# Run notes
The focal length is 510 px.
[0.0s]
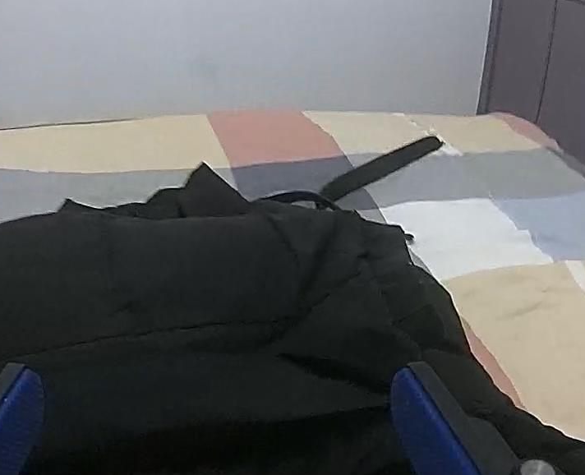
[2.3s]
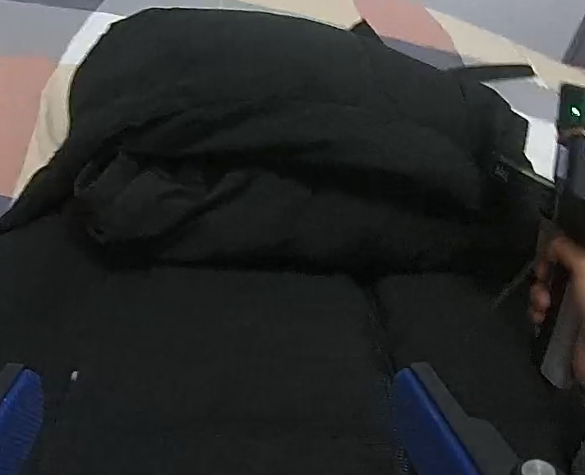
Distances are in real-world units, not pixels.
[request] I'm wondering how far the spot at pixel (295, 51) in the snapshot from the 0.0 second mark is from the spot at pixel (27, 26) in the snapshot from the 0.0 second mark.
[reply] 38.7 inches
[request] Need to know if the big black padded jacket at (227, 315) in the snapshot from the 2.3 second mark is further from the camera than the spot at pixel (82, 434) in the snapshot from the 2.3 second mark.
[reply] yes
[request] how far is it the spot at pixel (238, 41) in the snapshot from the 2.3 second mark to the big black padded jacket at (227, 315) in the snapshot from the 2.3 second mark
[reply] 8.1 inches
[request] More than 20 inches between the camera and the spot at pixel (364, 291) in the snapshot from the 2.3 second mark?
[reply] no
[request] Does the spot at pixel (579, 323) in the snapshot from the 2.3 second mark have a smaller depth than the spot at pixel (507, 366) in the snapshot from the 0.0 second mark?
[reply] yes
